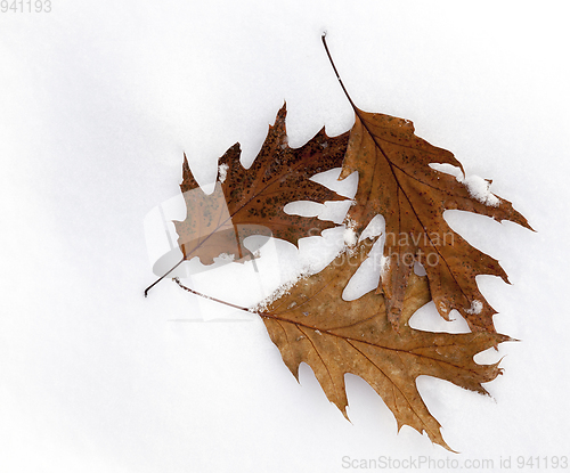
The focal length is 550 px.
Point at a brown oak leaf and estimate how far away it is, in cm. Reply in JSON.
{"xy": [372, 343], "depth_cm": 29.9}
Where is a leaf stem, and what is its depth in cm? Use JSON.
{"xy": [336, 72], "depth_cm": 30.6}
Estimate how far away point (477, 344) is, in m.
0.297
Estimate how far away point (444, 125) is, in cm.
31.8
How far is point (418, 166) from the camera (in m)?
0.294
